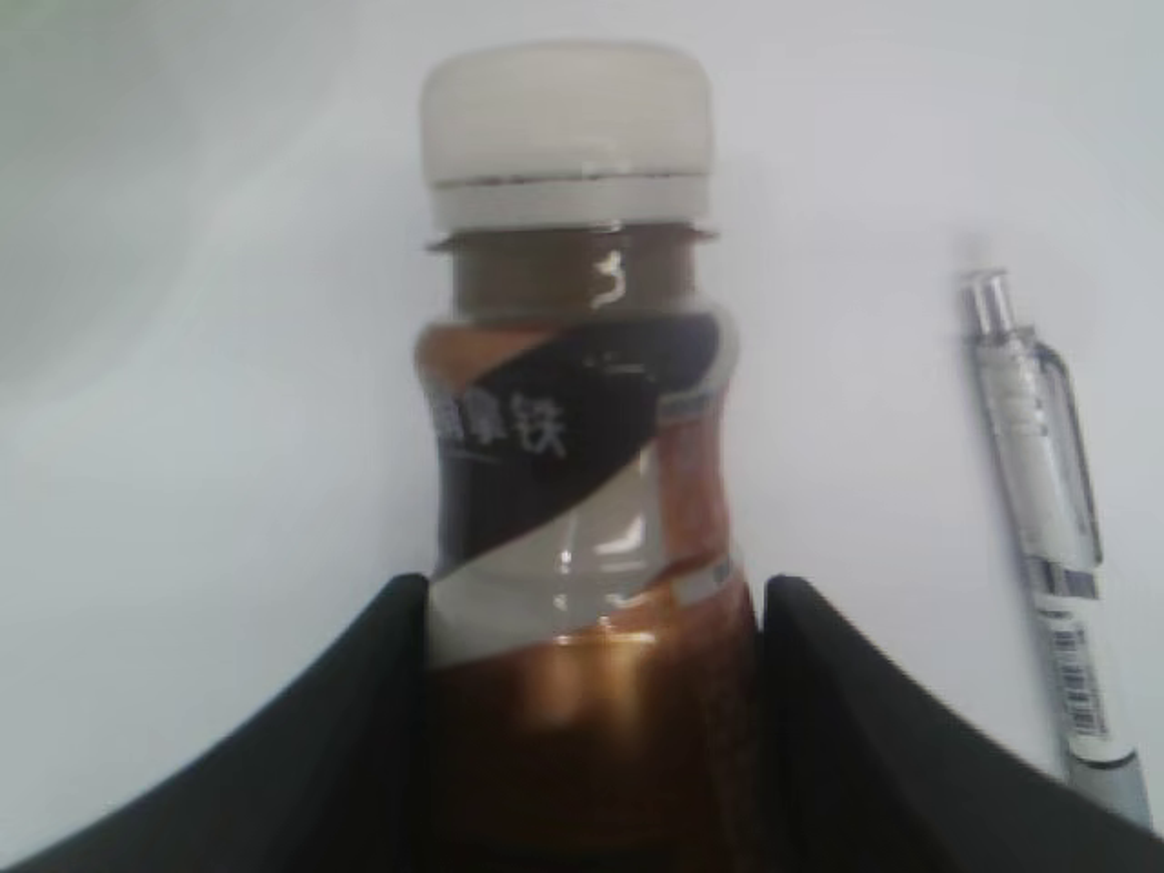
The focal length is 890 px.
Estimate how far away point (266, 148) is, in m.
0.168
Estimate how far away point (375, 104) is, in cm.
16.7
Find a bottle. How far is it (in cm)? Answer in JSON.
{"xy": [592, 619], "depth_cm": 9.4}
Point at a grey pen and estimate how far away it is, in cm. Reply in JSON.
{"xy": [1024, 377], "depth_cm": 16.4}
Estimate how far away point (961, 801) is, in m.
0.070
